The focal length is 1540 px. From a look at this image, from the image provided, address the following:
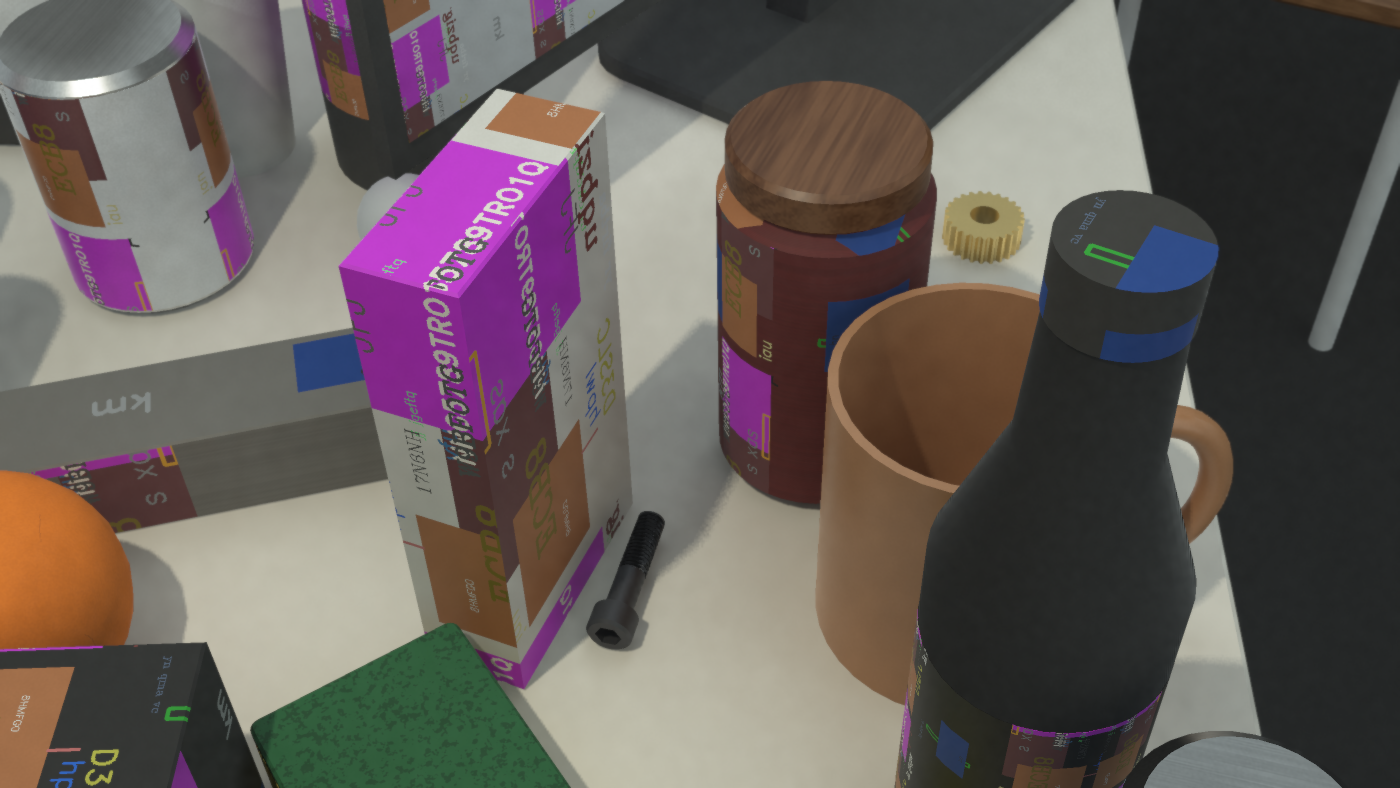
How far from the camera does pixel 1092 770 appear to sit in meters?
0.355

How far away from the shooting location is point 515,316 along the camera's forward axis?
409 mm

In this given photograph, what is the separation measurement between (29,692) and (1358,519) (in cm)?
153.9

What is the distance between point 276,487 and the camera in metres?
0.545

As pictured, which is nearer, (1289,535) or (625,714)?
(625,714)

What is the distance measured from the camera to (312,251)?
2.138ft

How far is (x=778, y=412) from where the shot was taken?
511 millimetres

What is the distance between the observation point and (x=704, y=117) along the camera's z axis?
718 mm

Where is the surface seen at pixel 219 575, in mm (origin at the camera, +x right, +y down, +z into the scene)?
(-164, 62, 527)

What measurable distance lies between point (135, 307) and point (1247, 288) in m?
1.607

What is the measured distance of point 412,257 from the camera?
386 mm

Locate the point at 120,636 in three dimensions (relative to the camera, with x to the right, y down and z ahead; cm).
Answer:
(-17.8, 7.4, 47.2)

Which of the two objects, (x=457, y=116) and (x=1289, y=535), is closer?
(x=457, y=116)

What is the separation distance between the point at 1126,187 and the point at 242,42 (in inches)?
15.09

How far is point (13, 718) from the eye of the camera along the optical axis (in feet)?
1.304

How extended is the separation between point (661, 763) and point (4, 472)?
0.723ft

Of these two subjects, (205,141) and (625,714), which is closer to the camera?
(625,714)

